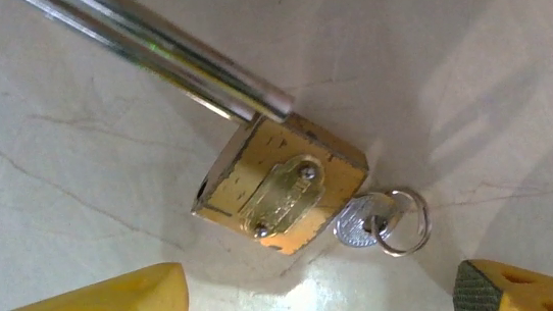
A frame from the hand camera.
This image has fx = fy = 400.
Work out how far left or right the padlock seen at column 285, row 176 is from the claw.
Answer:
Left: 0.7 centimetres
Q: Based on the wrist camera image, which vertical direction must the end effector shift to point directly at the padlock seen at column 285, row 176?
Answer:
Up
